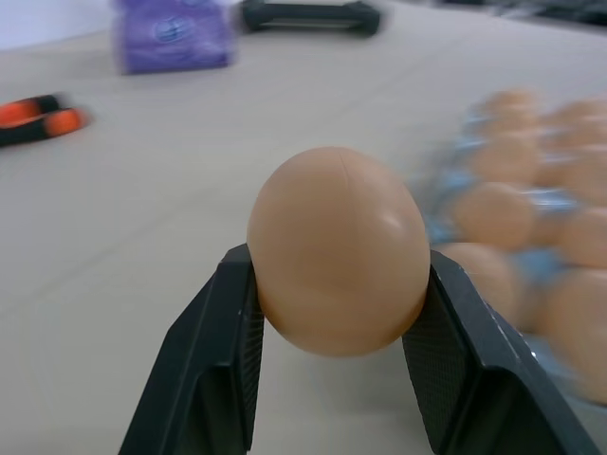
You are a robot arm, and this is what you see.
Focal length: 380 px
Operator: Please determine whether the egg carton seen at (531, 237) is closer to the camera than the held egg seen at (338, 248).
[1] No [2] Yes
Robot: 1
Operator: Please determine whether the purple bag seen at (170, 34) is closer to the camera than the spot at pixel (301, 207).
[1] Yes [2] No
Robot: 2
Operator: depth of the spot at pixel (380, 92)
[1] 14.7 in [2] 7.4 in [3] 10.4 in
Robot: 1
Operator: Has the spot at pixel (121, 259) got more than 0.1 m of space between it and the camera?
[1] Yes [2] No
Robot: 1
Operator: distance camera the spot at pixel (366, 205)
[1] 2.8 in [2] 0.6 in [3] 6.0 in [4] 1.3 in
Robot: 1
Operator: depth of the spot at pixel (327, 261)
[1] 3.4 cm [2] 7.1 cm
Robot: 2
